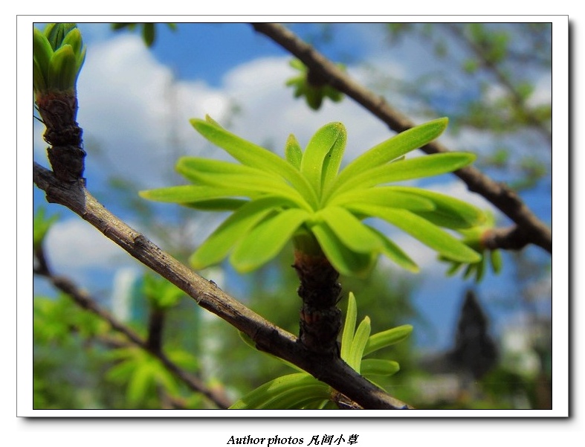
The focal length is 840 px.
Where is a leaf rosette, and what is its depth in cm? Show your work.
Position in the image: (322, 200)
Endpoints: (140, 194), (482, 215)
Span in the image = sqrt((482 - 140)**2 + (215 - 194)**2) = 343 px
Actual span ~ 3.9 cm
Depth = focal length * actual span / span in the image = 840 * 3.9 / 343 = 9.6 cm
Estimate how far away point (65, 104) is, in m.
0.11
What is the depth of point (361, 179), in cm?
10.0
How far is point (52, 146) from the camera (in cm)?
11.1
